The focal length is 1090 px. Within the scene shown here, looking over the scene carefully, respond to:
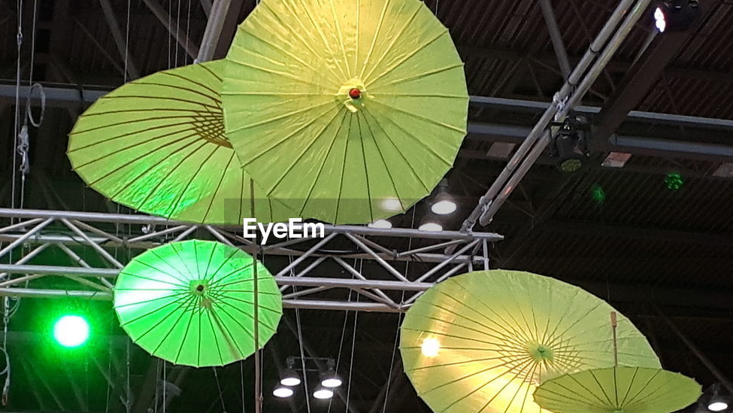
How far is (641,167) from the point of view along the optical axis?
32.5ft

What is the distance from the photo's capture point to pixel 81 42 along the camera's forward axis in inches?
367

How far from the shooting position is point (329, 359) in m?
12.5

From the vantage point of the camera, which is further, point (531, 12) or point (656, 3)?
point (531, 12)

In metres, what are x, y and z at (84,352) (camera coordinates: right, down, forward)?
(-3.41, 1.76, 13.17)

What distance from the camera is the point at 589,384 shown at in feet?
18.8

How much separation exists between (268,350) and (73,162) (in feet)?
27.0

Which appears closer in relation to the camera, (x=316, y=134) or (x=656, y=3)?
(x=316, y=134)

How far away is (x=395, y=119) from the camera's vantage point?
4629mm

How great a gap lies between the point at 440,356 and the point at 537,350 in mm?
562

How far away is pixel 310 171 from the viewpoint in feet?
15.5

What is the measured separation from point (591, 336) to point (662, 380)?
0.89 meters

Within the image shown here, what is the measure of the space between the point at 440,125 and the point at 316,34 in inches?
28.2

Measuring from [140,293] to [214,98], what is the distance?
2.20 meters

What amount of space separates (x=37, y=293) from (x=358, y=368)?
716 cm

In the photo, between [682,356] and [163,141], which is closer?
[163,141]

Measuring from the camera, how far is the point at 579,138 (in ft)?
27.9

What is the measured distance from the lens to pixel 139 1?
8952 millimetres

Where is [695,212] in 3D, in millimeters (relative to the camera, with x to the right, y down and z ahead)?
(3659, 67, 12128)

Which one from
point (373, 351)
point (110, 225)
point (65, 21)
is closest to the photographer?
point (65, 21)

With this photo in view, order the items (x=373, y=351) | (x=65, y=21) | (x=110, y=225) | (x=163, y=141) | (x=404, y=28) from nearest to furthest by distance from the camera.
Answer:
(x=404, y=28) → (x=163, y=141) → (x=65, y=21) → (x=110, y=225) → (x=373, y=351)

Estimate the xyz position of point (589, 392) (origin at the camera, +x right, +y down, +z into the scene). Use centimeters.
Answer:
(118, 99, 577)

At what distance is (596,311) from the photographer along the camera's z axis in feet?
21.4
